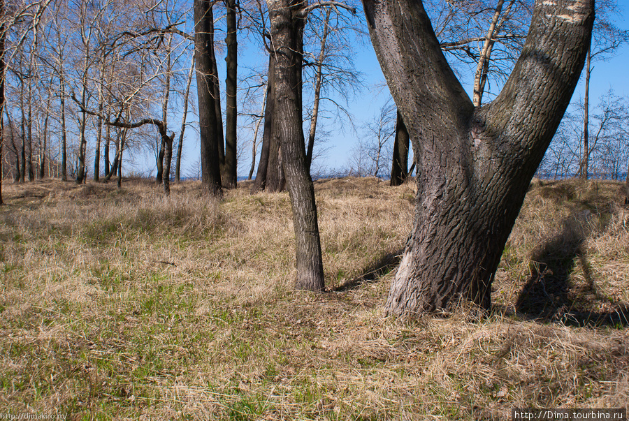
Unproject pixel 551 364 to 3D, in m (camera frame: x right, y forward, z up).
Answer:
(1.62, 2.43, -1.05)

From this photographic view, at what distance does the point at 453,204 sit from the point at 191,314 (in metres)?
2.82

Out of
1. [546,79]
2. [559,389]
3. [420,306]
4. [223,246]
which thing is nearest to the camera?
[559,389]

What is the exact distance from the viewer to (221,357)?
117 inches

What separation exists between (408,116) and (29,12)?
20.4 feet

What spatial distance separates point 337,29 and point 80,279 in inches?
186

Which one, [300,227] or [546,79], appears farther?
[300,227]

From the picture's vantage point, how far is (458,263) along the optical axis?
3.19m

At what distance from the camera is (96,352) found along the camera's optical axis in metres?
2.95

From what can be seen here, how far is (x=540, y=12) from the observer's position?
9.59ft

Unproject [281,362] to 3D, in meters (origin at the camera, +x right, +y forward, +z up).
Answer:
(-0.27, 2.89, -1.24)

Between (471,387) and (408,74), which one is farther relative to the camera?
(408,74)

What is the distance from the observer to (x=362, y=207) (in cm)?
801

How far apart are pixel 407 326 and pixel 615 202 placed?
6.00 meters

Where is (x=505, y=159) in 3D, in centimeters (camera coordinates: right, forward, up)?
(157, 292, 42)

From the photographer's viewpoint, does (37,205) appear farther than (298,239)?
Yes

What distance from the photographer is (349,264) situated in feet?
17.0

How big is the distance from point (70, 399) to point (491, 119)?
3.81 metres

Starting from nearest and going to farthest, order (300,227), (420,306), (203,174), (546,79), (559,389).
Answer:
1. (559,389)
2. (546,79)
3. (420,306)
4. (300,227)
5. (203,174)

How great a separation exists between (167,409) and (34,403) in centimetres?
91

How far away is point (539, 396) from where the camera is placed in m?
2.25

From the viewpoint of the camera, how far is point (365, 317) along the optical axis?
3.56m

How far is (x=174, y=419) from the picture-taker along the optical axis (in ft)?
7.47
